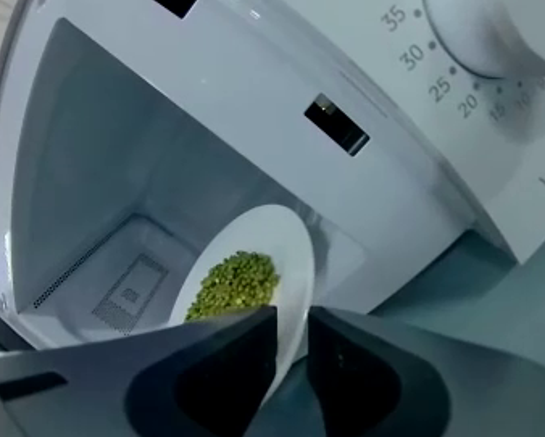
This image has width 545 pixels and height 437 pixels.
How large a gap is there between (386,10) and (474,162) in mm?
46

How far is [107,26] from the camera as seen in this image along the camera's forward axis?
68 millimetres

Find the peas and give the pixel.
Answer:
(234, 284)

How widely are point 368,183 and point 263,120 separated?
0.154 ft

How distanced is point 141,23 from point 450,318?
0.611ft

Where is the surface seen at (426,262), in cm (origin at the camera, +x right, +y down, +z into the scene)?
(7.5, 2.3, 10.7)

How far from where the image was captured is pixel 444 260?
0.401 feet

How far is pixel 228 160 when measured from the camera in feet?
1.19

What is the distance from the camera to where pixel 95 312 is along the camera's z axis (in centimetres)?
27.2

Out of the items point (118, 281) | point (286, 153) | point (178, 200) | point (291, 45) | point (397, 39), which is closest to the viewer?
point (397, 39)

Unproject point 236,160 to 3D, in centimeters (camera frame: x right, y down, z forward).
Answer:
(-5.6, -8.7, 36.1)

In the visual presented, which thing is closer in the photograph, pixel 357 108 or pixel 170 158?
pixel 357 108

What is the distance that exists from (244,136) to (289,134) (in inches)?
0.66

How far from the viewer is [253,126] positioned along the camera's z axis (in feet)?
0.28

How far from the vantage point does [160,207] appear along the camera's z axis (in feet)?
1.36

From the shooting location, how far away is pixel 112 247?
335 millimetres

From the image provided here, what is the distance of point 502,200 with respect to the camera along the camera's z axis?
0.190 feet

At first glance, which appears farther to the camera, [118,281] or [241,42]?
[118,281]
